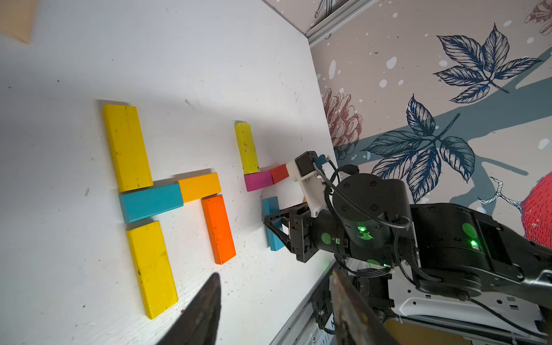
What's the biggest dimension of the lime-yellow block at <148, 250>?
3.5 inches
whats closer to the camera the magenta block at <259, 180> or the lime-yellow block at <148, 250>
the lime-yellow block
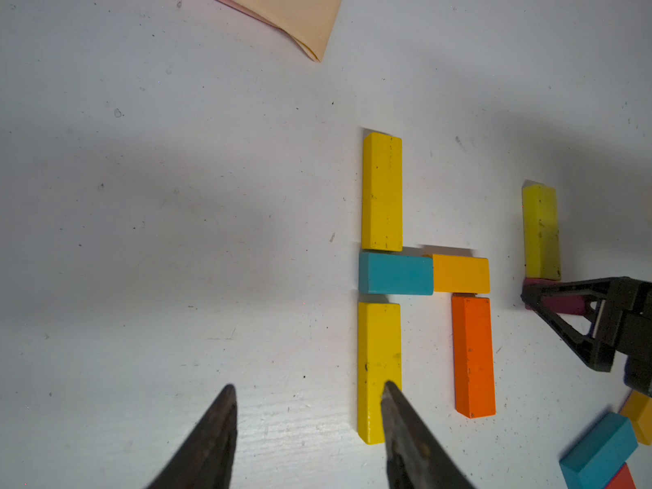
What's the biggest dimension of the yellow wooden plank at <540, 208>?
3.5 inches
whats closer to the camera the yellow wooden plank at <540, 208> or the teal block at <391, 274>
the teal block
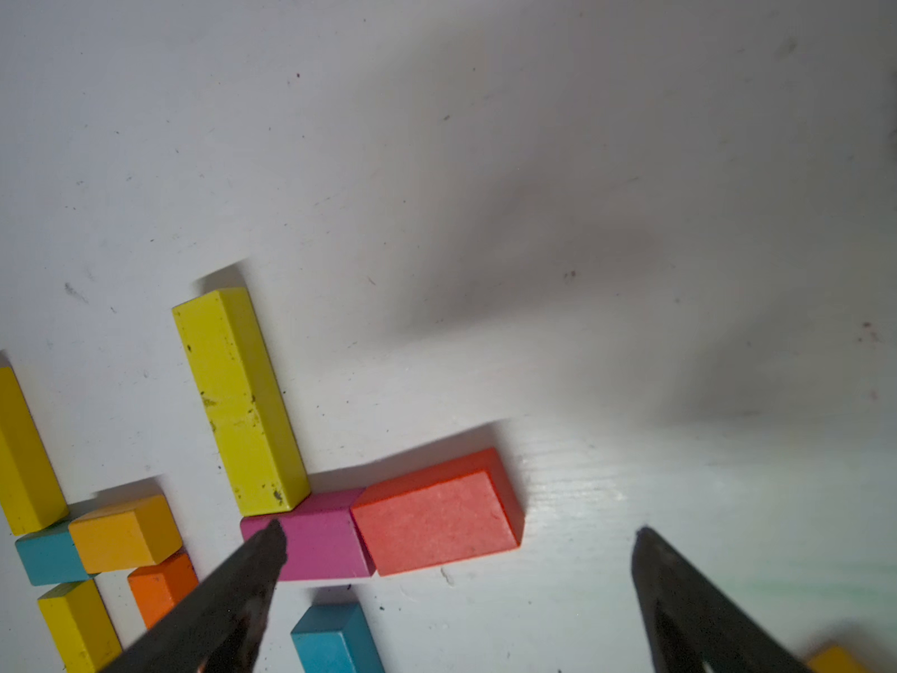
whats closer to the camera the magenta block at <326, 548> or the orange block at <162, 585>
the magenta block
